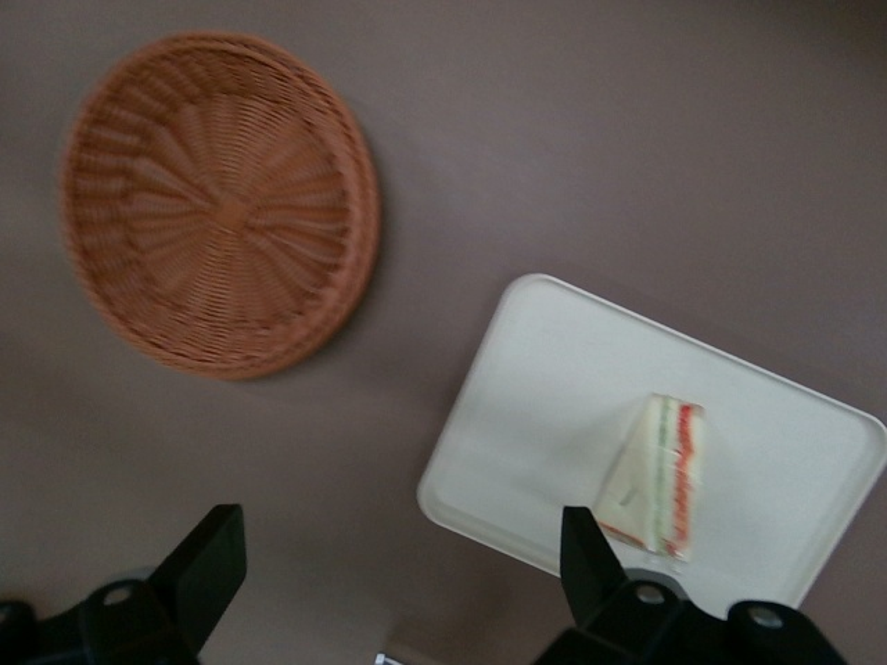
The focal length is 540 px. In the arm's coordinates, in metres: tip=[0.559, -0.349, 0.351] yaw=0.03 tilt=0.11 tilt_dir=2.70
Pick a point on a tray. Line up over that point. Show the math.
Tray: pixel (555, 402)
Going straight down, the gripper lands at: (467, 351)
Gap right in the image ≈ 0.083 m
Gap up in the image ≈ -0.047 m
Image right, in the arm's axes = (cos(yaw), sin(yaw)) = (cos(0.03), sin(0.03)) = (1.000, 0.030)
Image up, in the arm's axes = (-sin(yaw), cos(yaw)) = (-0.030, 1.000)
Move = gap right × image right + gap up × image up = 0.083 × (1.000, 0.030) + (-0.047) × (-0.030, 1.000) = (0.084, -0.045) m
New position = tip + move = (0.559, -0.349) + (0.084, -0.045) = (0.643, -0.394) m
Distance to move = √(0.084² + (-0.045)²) = 0.095 m
Lined up before moving (within 0.02 m)? 0.095 ≥ 0.02, so no
